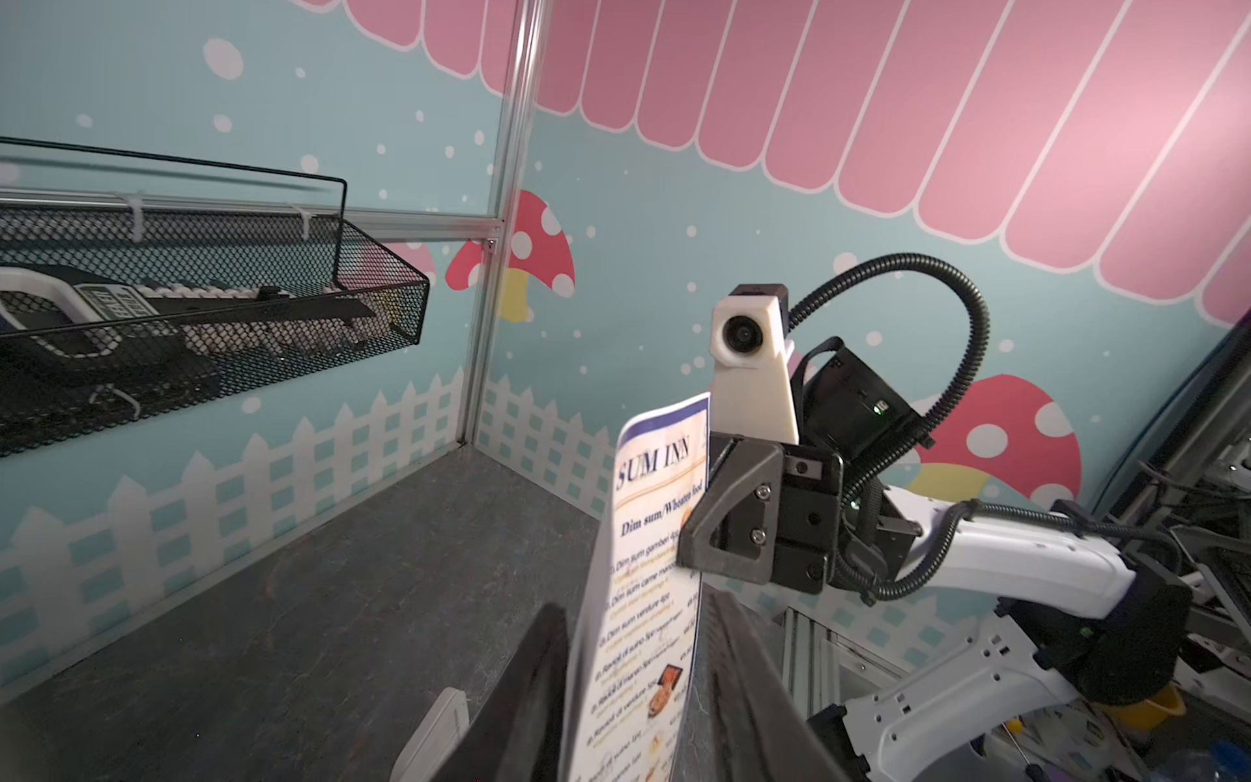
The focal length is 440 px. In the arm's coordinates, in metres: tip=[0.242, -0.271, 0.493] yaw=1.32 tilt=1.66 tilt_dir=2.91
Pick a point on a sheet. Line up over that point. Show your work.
Sheet: pixel (651, 542)
Spot straight below the gripper: below the image
Offset right in the image: about 0.014 m
Offset up in the image: about 0.056 m
Image right, in the arm's axes = (cos(yaw), sin(yaw)) = (cos(1.32), sin(1.32)) = (0.248, 0.969)
Image up, in the arm's axes = (-sin(yaw), cos(yaw)) = (-0.969, 0.248)
Move = offset right * image right + offset up * image up = 0.014 * (0.248, 0.969) + 0.056 * (-0.969, 0.248) = (-0.051, 0.027) m
Target = tip + move = (0.242, -0.271) + (-0.051, 0.027) = (0.191, -0.244) m
Length of the move = sqrt((-0.051)^2 + 0.027^2) = 0.058 m
Lined up already (within 0.02 m)? 0.058 >= 0.02, so no
